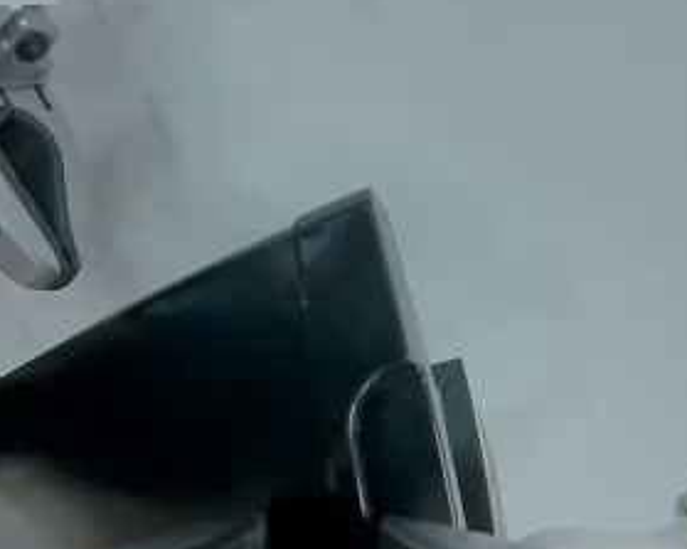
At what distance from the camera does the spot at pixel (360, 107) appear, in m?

Around 0.444 m.

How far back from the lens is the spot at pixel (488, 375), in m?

About 0.586 m.

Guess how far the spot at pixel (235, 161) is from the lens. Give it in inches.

19.2 in or so.

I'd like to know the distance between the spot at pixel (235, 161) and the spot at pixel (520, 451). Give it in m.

About 0.728 m, straight-line.

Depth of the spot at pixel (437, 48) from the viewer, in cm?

I'd say 40.4 cm.

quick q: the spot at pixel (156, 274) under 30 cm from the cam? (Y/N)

N

